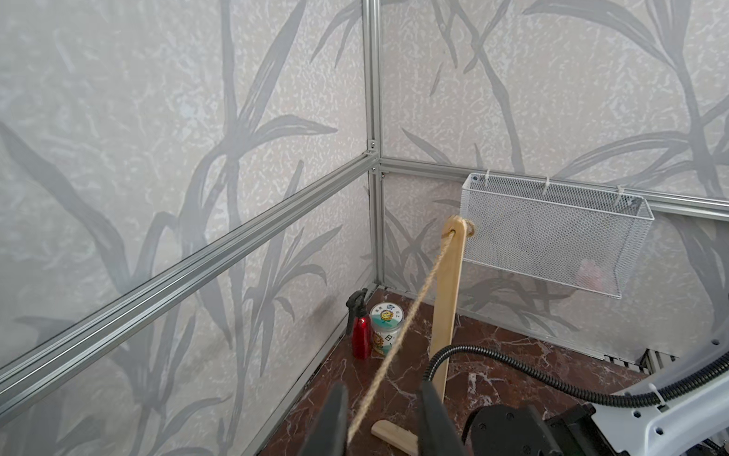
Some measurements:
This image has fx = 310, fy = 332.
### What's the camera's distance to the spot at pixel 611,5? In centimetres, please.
52.7 centimetres

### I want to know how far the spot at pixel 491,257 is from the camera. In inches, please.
29.7 inches

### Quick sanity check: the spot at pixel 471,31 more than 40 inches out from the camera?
no

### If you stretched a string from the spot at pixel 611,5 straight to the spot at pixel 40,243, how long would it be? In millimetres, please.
873 millimetres

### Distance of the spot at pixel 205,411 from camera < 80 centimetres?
yes

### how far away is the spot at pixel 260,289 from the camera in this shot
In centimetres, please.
60.2 centimetres

